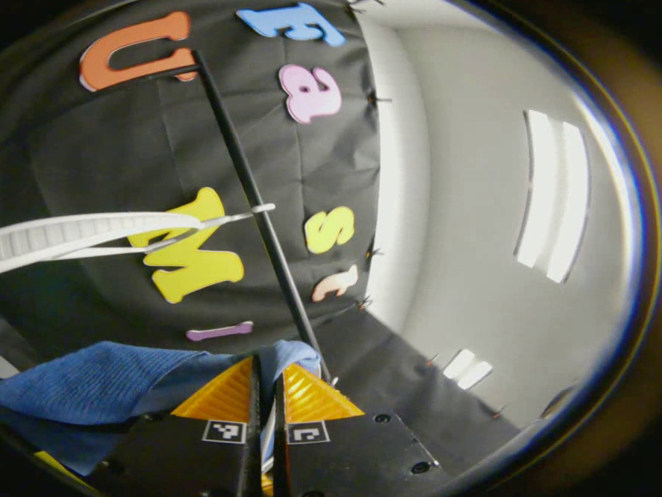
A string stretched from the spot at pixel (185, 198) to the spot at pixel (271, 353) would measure 54.6 cm.
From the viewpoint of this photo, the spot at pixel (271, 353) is 12.8 cm away.
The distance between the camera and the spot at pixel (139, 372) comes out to 9.8 cm.
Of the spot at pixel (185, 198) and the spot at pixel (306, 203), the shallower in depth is the spot at pixel (185, 198).
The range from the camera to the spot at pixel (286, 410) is 7.9 cm.
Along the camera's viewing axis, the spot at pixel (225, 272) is 68.9 cm out.
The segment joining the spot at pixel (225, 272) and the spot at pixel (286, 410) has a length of 68.6 cm.
